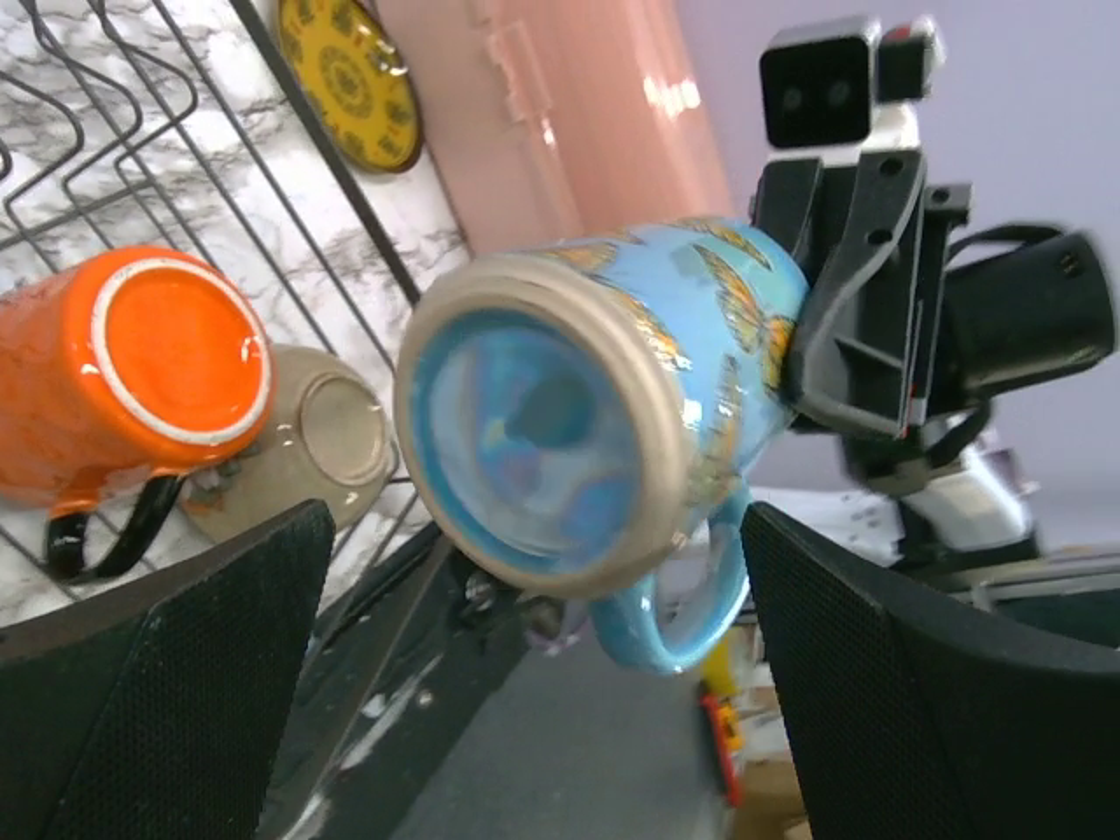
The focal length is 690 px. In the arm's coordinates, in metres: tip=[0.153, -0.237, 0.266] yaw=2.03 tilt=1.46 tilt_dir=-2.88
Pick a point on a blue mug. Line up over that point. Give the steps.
Blue mug: at (585, 401)
Going straight down, the gripper lands at: (535, 514)
Offset right in the picture ≈ -0.008 m (measured parallel to the ground, though from here the point appears right of the landing spot)
Offset up in the picture ≈ 0.018 m
Picture right, in the arm's axes = (cos(yaw), sin(yaw)) = (cos(2.03), sin(2.03)) = (-0.443, 0.896)
Picture up, in the arm's axes = (-sin(yaw), cos(yaw)) = (-0.896, -0.443)
Move = offset right × picture right + offset up × picture up = -0.008 × (-0.443, 0.896) + 0.018 × (-0.896, -0.443) = (-0.013, -0.015) m
Goal = tip + move = (0.153, -0.237) + (-0.013, -0.015) = (0.140, -0.252) m
Length of the move = √((-0.013)² + (-0.015)²) = 0.01985 m
Lined up before moving (within 0.02 m)? 0.01985 < 0.02, so yes
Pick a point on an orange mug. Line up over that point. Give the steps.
Orange mug: at (137, 363)
Going straight down, the gripper lands at: (535, 514)
Offset right in the picture ≈ -0.025 m
Offset up in the picture ≈ 0.073 m
Picture right, in the arm's axes = (cos(yaw), sin(yaw)) = (cos(2.03), sin(2.03)) = (-0.443, 0.896)
Picture up, in the arm's axes = (-sin(yaw), cos(yaw)) = (-0.896, -0.443)
Move = offset right × picture right + offset up × picture up = -0.025 × (-0.443, 0.896) + 0.073 × (-0.896, -0.443) = (-0.054, -0.055) m
Goal = tip + move = (0.153, -0.237) + (-0.054, -0.055) = (0.099, -0.292) m
Length of the move = √((-0.054)² + (-0.055)²) = 0.077 m
Lined up before moving (within 0.02 m)? 0.077 ≥ 0.02, so no
